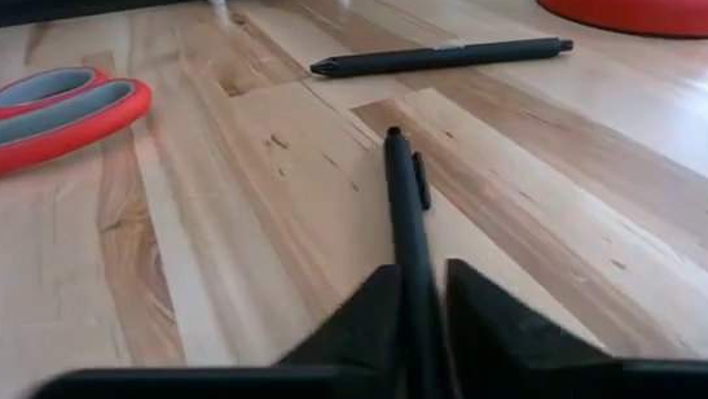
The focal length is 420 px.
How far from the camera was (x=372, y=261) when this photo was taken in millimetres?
130

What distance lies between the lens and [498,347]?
62 millimetres

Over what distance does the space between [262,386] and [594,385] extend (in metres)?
0.031

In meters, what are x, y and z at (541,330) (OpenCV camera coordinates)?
(0.031, 0.021, 0.066)

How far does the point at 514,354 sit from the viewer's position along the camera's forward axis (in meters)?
0.059

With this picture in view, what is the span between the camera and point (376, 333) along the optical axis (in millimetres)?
68

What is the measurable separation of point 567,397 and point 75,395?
0.156 feet

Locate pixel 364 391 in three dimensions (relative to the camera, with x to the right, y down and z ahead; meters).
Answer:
(0.001, 0.023, 0.049)

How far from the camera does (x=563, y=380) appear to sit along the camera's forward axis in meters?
0.045

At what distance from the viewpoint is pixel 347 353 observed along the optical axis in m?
0.061

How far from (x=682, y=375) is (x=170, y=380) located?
0.043 metres

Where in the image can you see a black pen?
(408,220)

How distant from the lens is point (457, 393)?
84mm

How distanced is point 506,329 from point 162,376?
0.052 m

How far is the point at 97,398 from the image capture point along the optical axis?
0.121 ft
